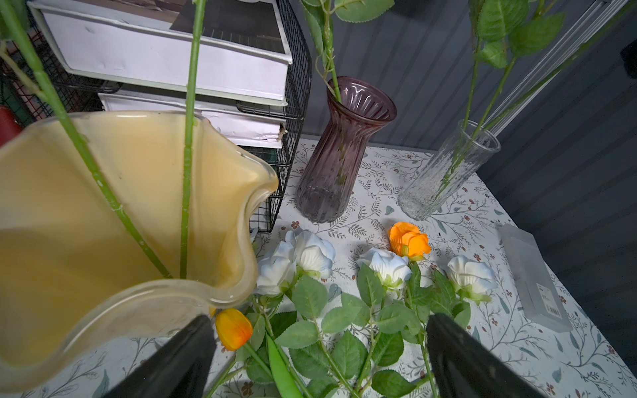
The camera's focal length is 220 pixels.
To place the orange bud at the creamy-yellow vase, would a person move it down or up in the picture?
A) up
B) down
A
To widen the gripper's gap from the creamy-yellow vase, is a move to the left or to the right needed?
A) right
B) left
A
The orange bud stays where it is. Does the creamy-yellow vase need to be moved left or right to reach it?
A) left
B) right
B
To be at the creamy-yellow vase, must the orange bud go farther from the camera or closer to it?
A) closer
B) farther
A
